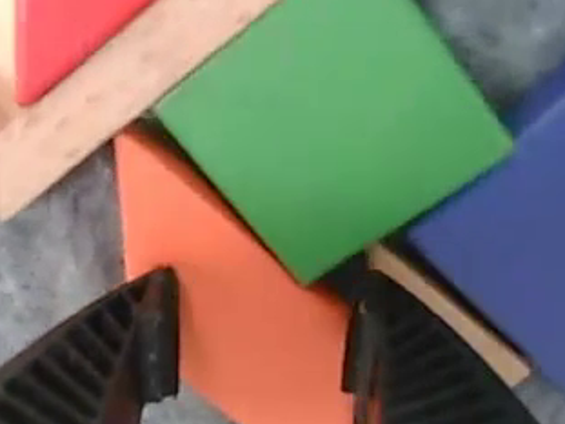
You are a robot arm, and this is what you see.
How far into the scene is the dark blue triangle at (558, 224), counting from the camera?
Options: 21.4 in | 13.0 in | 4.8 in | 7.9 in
4.8 in
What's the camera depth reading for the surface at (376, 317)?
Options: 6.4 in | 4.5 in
4.5 in
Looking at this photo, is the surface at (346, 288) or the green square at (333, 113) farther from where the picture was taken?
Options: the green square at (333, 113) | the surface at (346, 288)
the surface at (346, 288)
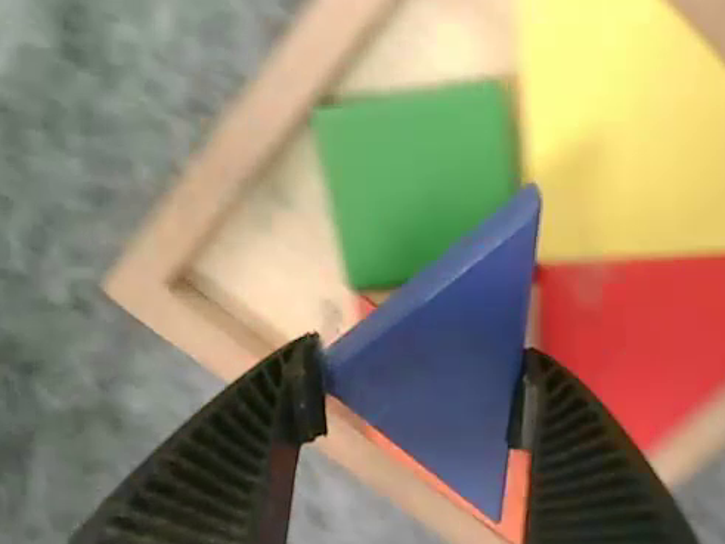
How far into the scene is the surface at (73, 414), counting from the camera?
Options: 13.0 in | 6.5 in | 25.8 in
6.5 in
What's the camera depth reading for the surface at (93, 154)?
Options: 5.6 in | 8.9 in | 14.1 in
5.6 in
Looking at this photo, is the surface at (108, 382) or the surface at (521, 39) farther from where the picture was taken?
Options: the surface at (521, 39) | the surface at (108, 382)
the surface at (108, 382)
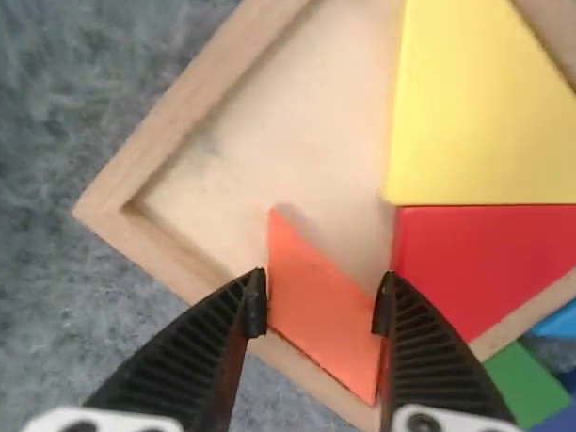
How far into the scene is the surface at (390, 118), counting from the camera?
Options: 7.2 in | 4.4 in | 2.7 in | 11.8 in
4.4 in
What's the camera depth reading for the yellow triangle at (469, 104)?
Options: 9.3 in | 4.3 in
4.3 in
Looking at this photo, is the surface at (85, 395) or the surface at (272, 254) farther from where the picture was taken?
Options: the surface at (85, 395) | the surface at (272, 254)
the surface at (85, 395)
